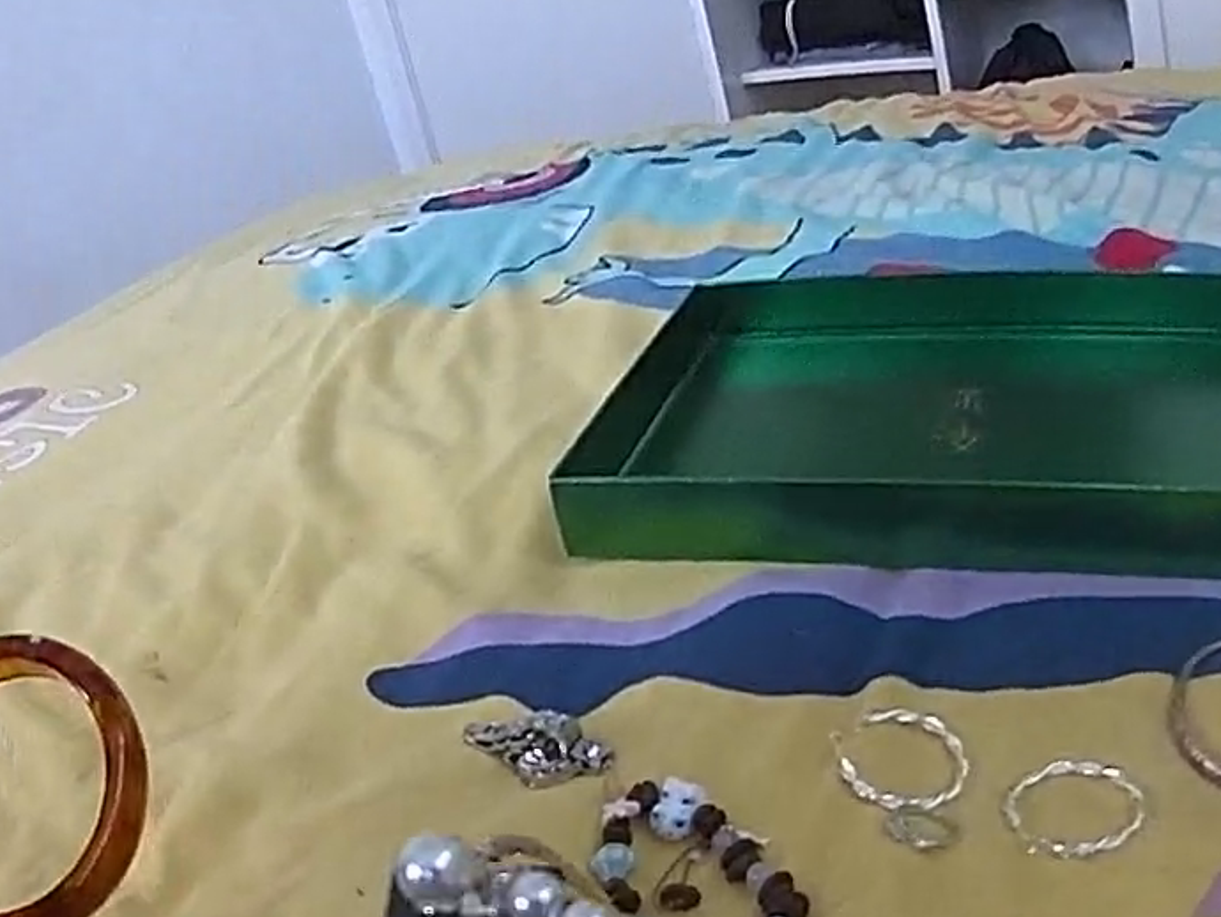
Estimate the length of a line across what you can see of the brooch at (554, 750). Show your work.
Real size: about 4.6 cm
Opposite edges: (475, 750), (613, 750)
Apparent size = 613 - 475 = 138 px
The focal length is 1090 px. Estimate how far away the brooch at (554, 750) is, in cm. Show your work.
Depth = focal length * real size / apparent size = 1090 * 4.6 / 138 = 36.3 cm
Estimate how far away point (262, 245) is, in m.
1.250
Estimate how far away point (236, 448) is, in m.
0.637
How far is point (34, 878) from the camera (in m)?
0.359
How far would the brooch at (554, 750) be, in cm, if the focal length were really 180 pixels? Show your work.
Depth = focal length * real size / apparent size = 180 * 4.6 / 138 = 6.0 cm
